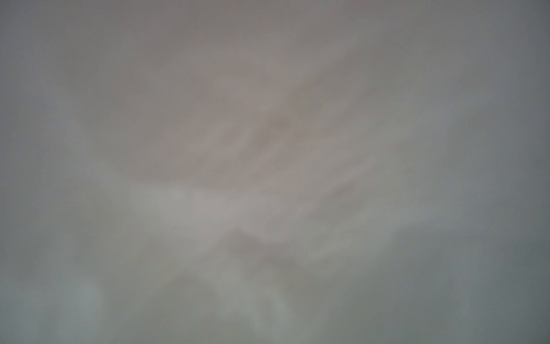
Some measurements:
What's the camera's distance to point (143, 324)?
6.3 cm
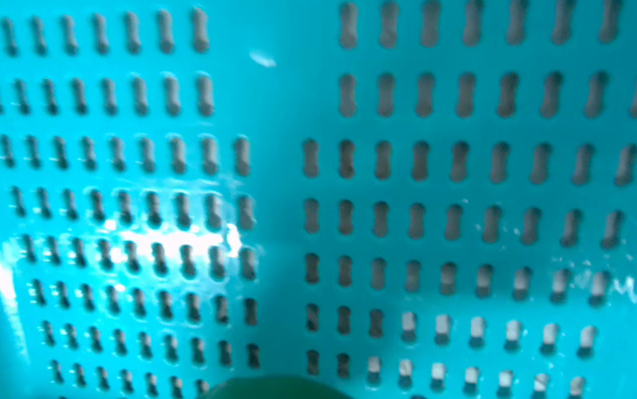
What's the camera's distance to point (256, 214)?
12.6 cm
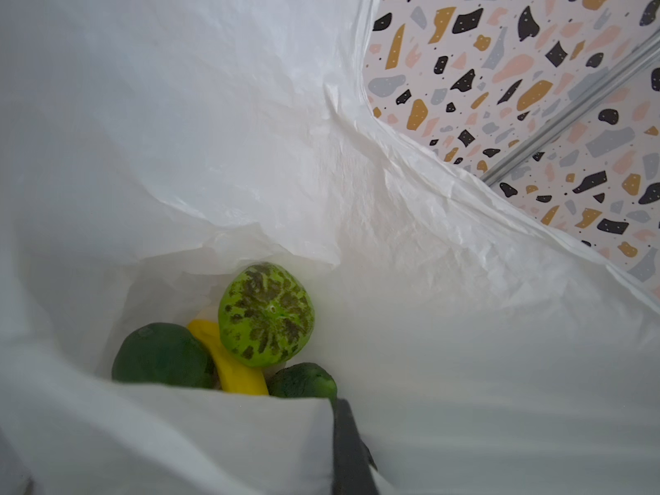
What's the camera's distance to point (425, 202)?
14.3 cm
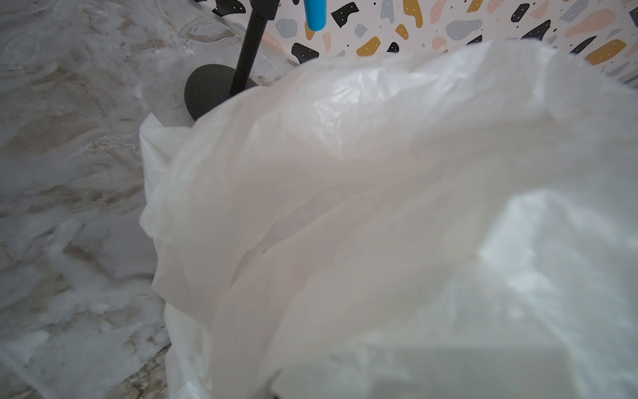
What's the camera's distance to point (324, 40)?
43.3 cm
